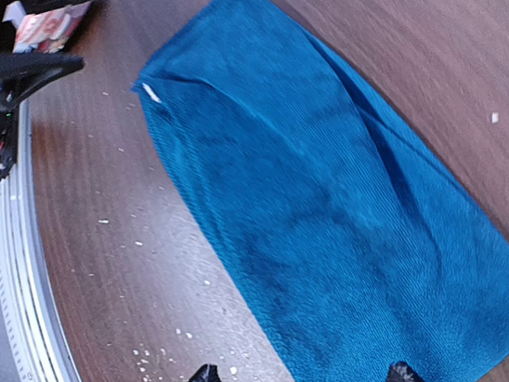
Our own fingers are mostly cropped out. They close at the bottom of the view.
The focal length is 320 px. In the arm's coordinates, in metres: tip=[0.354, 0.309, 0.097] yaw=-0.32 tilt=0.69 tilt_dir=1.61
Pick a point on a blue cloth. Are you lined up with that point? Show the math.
Blue cloth: pixel (365, 262)
Going straight down, the gripper lands at: (341, 340)
Error right in the image ≈ 0.014 m
Error up in the image ≈ 0.043 m
Image right, in the arm's axes = (cos(yaw), sin(yaw)) = (cos(-0.32), sin(-0.32)) = (0.949, -0.315)
Image up, in the arm's axes = (-sin(yaw), cos(yaw)) = (0.315, 0.949)
Move = error right × image right + error up × image up = 0.014 × (0.949, -0.315) + 0.043 × (0.315, 0.949) = (0.027, 0.036) m
Goal = tip + move = (0.354, 0.309) + (0.027, 0.036) = (0.381, 0.345) m
Distance to move = √(0.027² + 0.036²) = 0.045 m
Lined up (within 0.02 m)? 0.045 ≥ 0.02, so no
